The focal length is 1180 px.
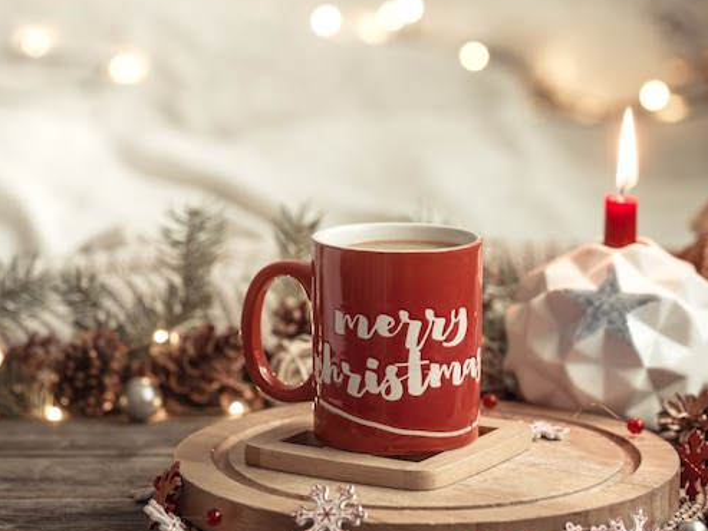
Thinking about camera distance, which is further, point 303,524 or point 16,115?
point 16,115

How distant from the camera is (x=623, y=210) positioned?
95cm

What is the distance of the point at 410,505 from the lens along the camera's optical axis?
26.8 inches

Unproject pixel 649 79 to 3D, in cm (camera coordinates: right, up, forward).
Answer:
(50, 32, 201)

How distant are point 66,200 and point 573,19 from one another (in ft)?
3.07

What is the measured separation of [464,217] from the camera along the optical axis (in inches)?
67.4

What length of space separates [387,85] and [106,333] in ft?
3.33

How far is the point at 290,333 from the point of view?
3.61ft

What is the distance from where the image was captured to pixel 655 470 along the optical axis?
75cm

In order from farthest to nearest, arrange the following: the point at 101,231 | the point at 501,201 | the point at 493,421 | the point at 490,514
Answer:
the point at 501,201, the point at 101,231, the point at 493,421, the point at 490,514

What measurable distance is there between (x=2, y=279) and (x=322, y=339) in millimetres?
539

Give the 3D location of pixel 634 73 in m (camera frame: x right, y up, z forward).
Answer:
(0.48, 0.33, 2.02)

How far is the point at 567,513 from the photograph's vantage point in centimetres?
67

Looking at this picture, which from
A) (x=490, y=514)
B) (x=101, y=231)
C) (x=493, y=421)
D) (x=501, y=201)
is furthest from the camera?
(x=501, y=201)

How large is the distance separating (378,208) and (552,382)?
0.69m

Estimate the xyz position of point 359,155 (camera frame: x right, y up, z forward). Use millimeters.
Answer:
(9, 175, 1879)

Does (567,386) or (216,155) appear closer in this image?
(567,386)

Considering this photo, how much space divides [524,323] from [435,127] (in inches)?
40.5

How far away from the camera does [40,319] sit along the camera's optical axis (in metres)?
1.20

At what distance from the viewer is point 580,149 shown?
2.02 meters

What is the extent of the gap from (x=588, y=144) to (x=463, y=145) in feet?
0.84

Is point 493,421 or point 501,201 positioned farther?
point 501,201

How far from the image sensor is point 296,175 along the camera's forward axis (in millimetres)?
1770
